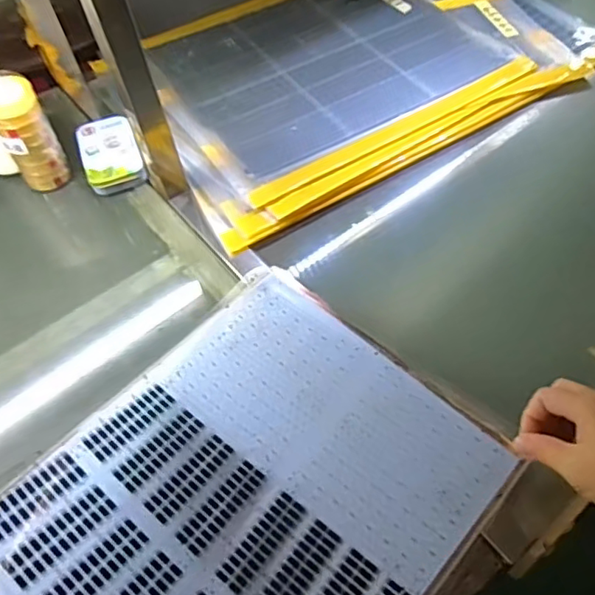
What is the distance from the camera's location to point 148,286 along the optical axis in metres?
0.60

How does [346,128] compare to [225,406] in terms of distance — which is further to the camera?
[346,128]

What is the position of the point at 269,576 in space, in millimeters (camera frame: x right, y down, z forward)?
(-19, 200, 423)

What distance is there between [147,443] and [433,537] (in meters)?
0.23

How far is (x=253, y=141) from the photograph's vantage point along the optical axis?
2.263 feet

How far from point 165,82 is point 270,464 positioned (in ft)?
1.75

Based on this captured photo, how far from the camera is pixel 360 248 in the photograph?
3.156 ft

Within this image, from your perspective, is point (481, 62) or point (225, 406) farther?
point (481, 62)

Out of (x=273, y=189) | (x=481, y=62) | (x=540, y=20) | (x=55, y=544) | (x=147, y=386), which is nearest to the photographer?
(x=55, y=544)

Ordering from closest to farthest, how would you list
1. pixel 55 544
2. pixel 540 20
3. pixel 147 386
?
pixel 55 544 < pixel 147 386 < pixel 540 20

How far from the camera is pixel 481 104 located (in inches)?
27.27

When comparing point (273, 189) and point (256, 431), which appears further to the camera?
point (273, 189)

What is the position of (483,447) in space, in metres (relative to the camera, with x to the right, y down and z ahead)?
(0.147, 0.118, 0.448)

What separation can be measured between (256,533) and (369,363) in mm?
163

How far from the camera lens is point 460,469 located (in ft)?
1.47

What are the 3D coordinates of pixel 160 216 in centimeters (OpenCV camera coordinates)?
(-15.0, -9.0, 64.3)

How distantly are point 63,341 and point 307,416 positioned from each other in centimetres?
23.8

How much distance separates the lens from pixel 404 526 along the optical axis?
43.4 cm

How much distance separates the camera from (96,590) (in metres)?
0.40

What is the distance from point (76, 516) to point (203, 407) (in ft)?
0.40

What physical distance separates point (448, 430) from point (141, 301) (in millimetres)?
318

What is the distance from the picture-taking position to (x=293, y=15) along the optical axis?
85.2cm

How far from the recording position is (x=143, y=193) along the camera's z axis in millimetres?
660
